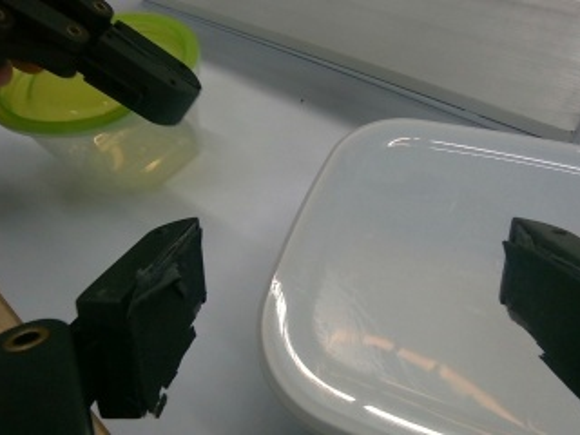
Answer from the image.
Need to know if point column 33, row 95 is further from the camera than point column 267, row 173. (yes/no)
No.

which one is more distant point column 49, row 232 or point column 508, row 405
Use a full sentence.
Measured from the camera, the farther of point column 49, row 232 and point column 508, row 405 is point column 49, row 232.

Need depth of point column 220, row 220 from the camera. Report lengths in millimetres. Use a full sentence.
The range from the camera to point column 220, row 220 is 216 millimeters.

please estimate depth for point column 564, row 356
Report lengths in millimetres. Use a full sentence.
Point column 564, row 356 sits 73 millimeters from the camera.

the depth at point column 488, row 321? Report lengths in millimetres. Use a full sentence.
The range from the camera to point column 488, row 321 is 162 millimeters.

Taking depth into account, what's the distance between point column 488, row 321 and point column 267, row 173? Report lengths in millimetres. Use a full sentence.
The straight-line distance between point column 488, row 321 and point column 267, row 173 is 139 millimeters.

